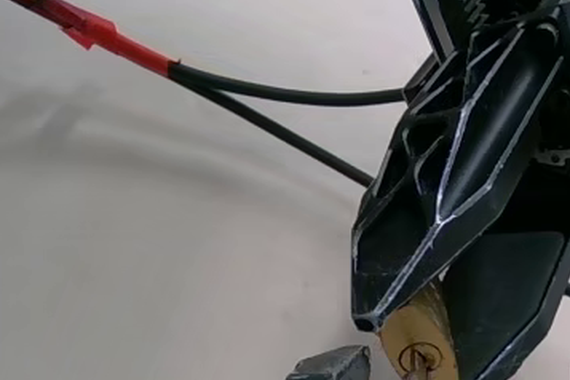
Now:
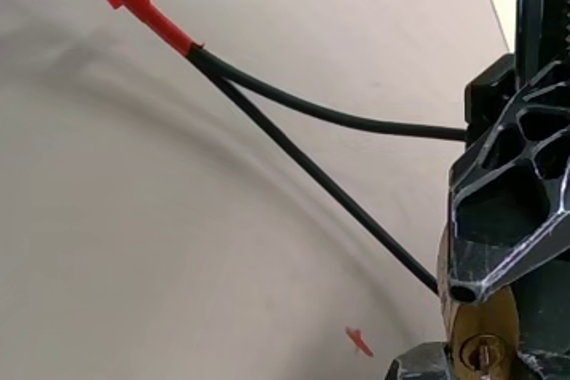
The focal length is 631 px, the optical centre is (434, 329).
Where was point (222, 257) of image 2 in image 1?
[233, 278]
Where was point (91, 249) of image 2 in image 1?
[104, 296]
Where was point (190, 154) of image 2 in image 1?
[187, 185]
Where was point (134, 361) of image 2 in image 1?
out of view
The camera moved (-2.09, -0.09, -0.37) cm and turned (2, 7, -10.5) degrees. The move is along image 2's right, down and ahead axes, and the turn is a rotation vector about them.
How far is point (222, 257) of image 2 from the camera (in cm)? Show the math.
Same point in image 1: (233, 278)
Lens distortion: small
Without the rotation = (233, 278) rotated by (-2, -7, 10.5) degrees = (157, 254)
Parallax in x = 157 − 222 = -65 px
Pixels from centre = 157 − 434 = -277 px
Depth = (focal length × move right − pixels from centre × move ahead) ÷ parallax = (631 × (-2.09) − (-277) × (-0.37)) ÷ (-65) = (-1318.79 − 102.49) ÷ (-65) = -1421.28 ÷ (-65) = 21.9 cm
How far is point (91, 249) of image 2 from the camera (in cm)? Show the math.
Same point in image 1: (104, 296)
Lens distortion: small
Without the rotation = (104, 296) rotated by (-2, -7, 10.5) degrees = (11, 245)
Parallax in x = 11 − 91 = -80 px
Pixels from centre = 11 − 434 = -423 px
Depth = (focal length × move right − pixels from centre × move ahead) ÷ parallax = (631 × (-2.09) − (-423) × (-0.37)) ÷ (-80) = (-1318.79 − 156.51) ÷ (-80) = -1475.3 ÷ (-80) = 18.4 cm
